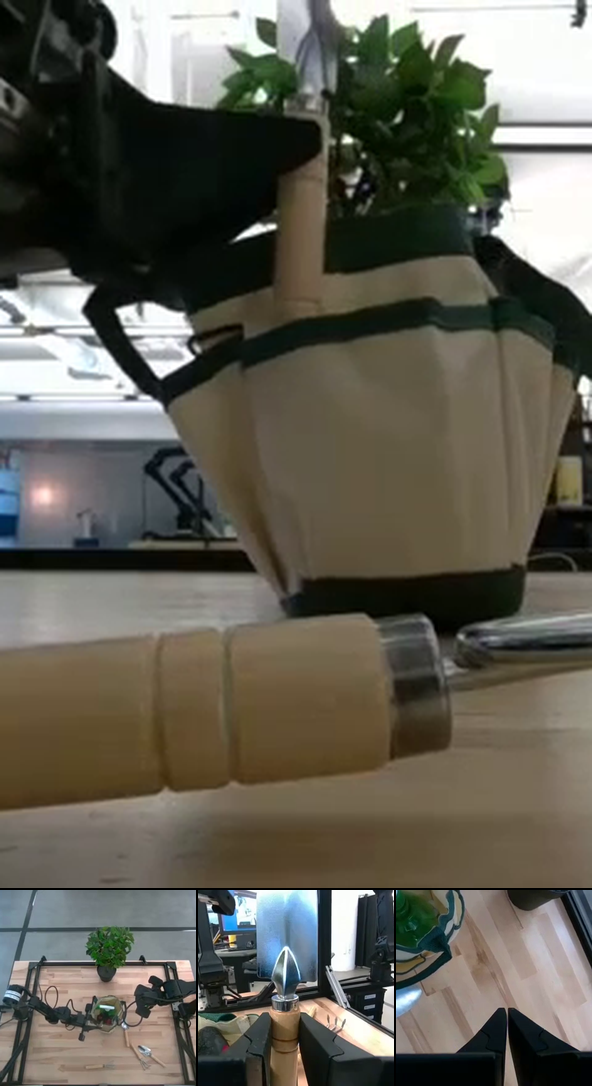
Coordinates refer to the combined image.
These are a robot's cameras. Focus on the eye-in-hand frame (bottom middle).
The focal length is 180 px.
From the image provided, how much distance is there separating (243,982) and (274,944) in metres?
0.793

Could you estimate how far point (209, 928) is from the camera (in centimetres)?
46.9

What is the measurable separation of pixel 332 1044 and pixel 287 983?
1.43 inches

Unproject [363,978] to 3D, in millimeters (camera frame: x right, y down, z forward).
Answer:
(260, -35, 743)

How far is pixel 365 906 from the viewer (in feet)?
13.387

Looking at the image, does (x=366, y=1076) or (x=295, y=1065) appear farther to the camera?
(x=295, y=1065)

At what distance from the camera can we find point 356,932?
13.894 feet

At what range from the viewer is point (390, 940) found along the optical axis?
2.150 ft

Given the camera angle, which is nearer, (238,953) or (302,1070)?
(302,1070)

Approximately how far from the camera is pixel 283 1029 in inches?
3.58

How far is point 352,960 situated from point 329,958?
12.841 ft

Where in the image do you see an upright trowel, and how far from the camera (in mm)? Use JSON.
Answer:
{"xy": [286, 939], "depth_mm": 90}

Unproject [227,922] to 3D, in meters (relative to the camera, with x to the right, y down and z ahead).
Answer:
(-0.319, -0.303, 0.779)

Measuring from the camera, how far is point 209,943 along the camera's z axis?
0.472m

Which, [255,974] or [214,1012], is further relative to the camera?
[255,974]

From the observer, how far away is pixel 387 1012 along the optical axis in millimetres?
2334

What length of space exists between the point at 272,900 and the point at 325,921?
0.498m

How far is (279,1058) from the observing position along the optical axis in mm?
94
